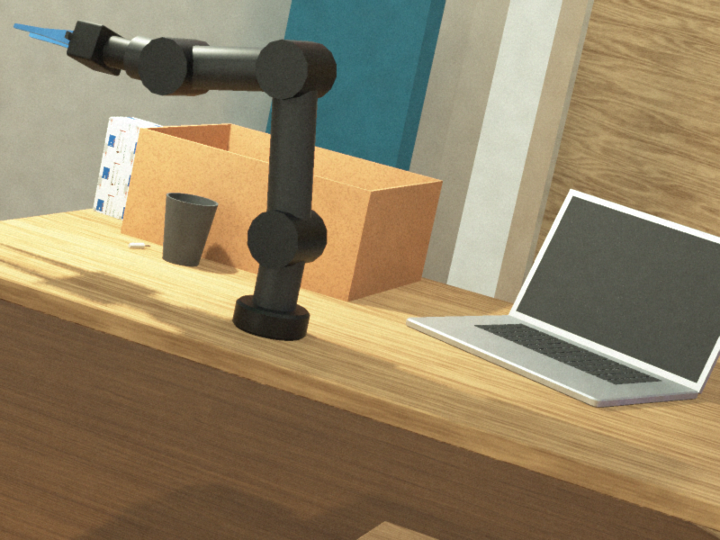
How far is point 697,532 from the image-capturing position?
13.408 ft

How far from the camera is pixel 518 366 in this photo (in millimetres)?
2285

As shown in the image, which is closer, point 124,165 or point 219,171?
point 219,171

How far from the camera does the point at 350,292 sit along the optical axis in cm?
250.7

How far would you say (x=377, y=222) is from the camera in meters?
2.53

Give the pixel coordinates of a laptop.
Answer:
(606,310)

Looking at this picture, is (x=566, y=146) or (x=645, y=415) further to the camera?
(x=566, y=146)

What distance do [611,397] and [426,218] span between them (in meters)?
0.60

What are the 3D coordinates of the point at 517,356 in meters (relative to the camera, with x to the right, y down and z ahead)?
(0.218, 0.120, 2.335)

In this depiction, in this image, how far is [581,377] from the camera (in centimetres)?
229.6

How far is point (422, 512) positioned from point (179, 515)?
2.012 ft

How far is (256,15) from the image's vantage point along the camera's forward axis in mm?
5695

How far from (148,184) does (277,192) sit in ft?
1.62

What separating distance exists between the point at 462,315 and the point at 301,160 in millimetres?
513

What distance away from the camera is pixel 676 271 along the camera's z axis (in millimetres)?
2454

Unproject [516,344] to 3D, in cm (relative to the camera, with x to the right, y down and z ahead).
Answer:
(22.3, 10.6, 241.1)

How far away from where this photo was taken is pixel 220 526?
3457 millimetres

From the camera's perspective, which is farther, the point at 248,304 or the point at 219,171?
the point at 219,171
